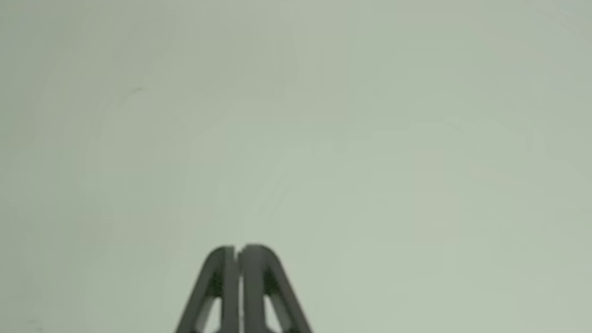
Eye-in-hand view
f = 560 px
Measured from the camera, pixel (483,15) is 62.4 cm away.
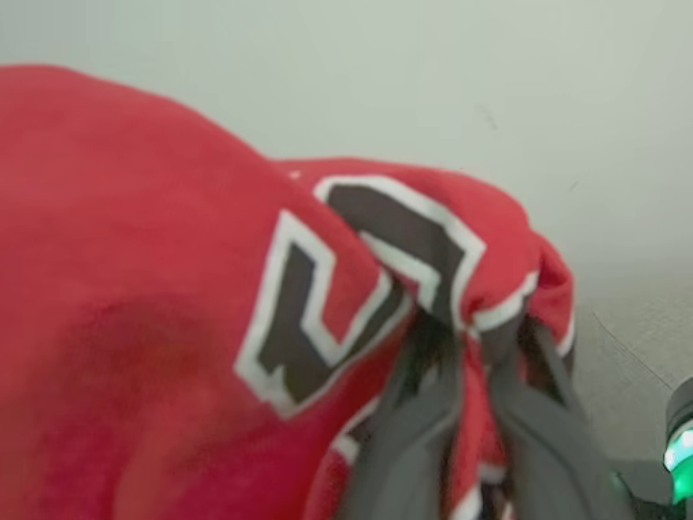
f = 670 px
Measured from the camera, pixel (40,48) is 56.6 cm away.
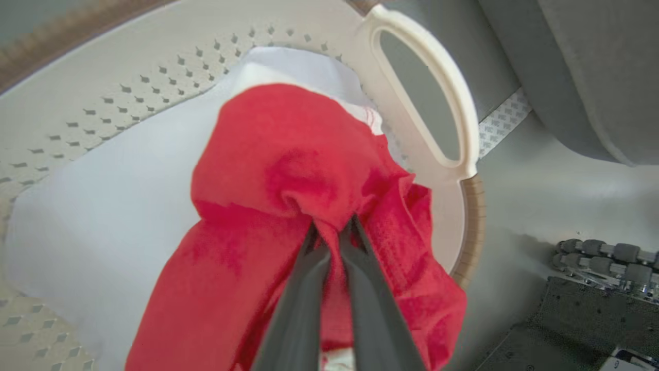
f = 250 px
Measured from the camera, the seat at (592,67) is 22.3 cm away.
